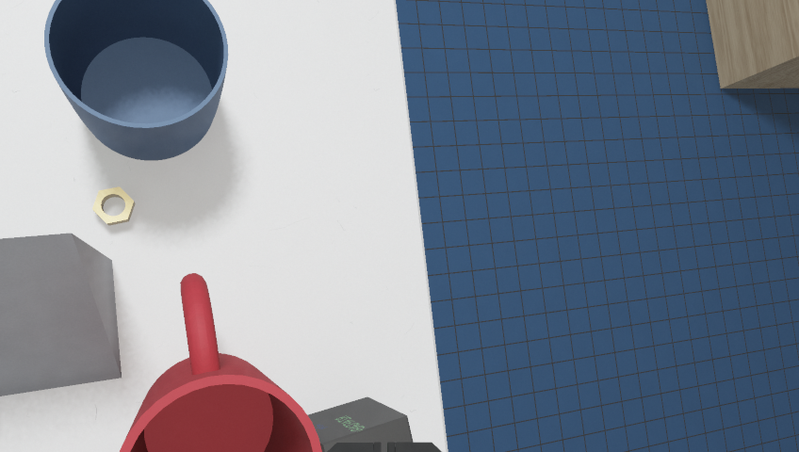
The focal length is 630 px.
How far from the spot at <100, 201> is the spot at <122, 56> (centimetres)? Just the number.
7.5
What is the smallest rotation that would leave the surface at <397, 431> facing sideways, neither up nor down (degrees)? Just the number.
90
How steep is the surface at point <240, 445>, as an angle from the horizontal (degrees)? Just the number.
0
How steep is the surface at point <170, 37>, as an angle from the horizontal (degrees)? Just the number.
86
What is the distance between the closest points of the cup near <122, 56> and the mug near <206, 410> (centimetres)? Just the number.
6.0
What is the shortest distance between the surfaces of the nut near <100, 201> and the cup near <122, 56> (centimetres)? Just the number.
1.6
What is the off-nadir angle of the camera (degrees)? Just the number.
20
